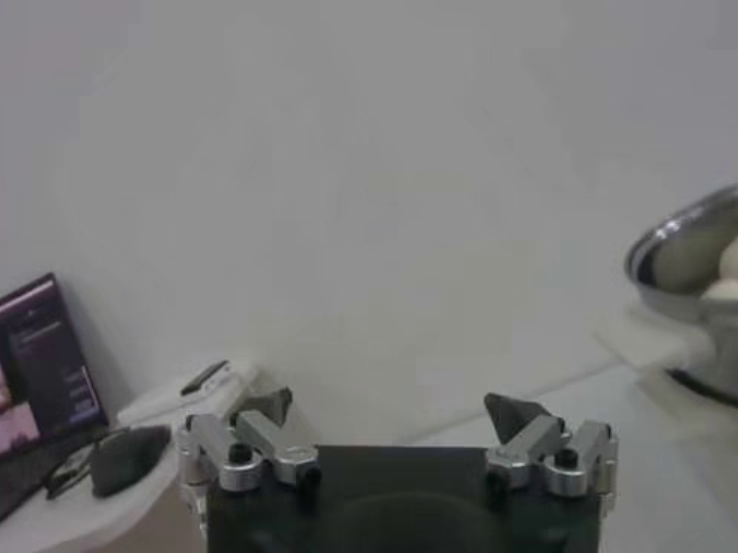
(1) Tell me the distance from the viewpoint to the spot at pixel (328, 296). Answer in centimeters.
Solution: 70.8 cm
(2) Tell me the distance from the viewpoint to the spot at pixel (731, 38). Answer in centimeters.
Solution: 56.6 cm
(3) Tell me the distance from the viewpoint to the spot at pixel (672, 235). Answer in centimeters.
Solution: 43.0 cm
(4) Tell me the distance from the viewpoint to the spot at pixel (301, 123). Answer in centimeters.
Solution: 66.7 cm
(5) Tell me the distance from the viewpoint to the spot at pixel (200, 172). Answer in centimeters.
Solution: 70.2 cm
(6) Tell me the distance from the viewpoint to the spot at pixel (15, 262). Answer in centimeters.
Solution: 77.6 cm
